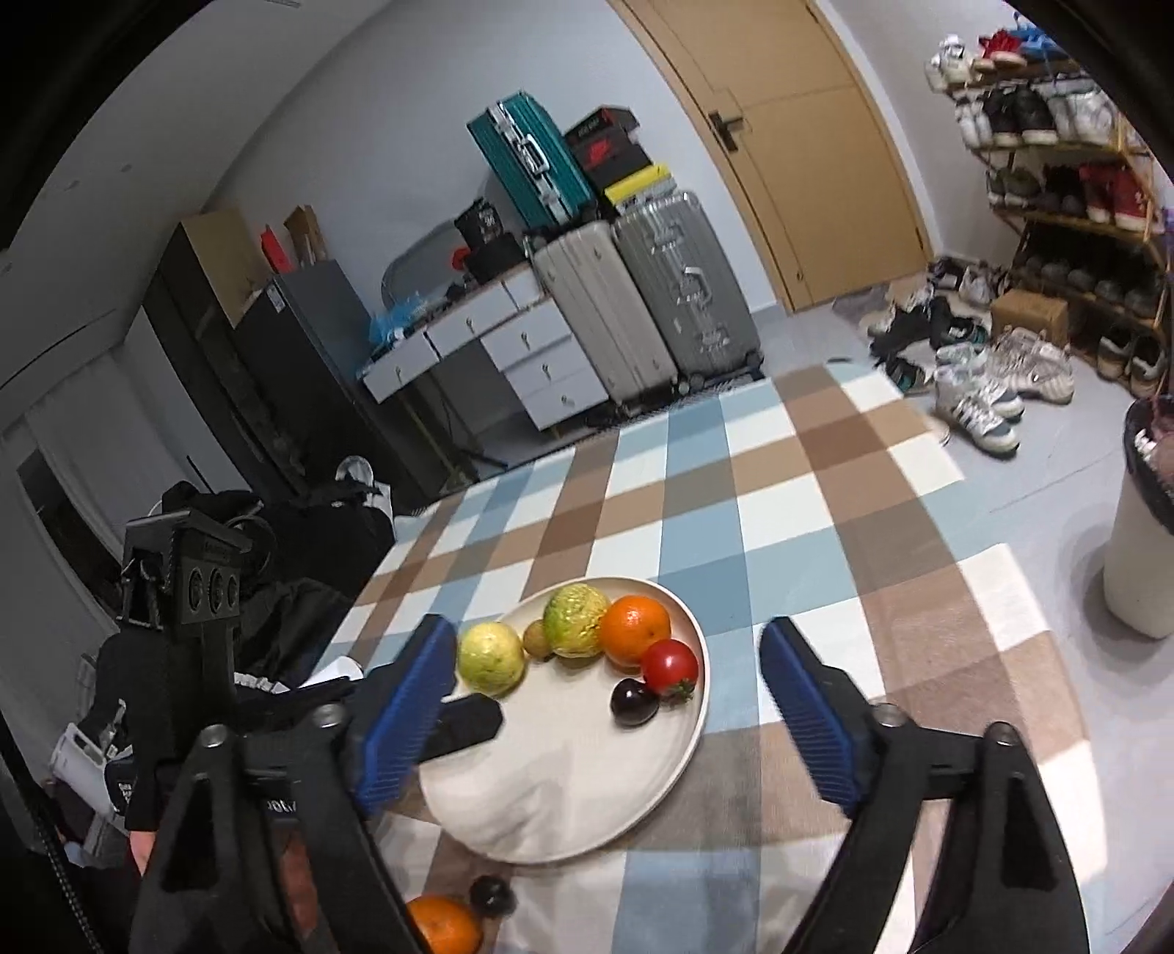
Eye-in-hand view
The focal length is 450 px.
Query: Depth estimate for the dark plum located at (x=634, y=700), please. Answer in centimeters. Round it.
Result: 22 cm
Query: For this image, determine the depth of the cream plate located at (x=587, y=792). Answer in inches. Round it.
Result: 8 in
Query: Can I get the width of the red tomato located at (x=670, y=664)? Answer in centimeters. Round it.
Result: 3 cm
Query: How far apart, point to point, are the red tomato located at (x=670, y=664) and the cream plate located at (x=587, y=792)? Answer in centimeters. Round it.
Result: 9 cm
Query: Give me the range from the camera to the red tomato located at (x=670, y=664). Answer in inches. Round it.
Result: 9 in
